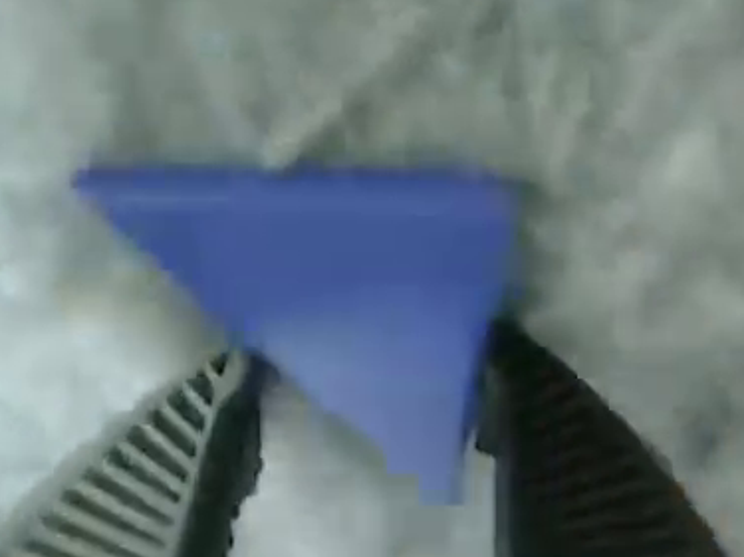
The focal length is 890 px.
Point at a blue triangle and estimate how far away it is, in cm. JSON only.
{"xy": [362, 276], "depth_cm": 10.1}
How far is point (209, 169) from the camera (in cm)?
9.7
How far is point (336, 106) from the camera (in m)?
0.094
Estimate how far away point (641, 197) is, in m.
0.103
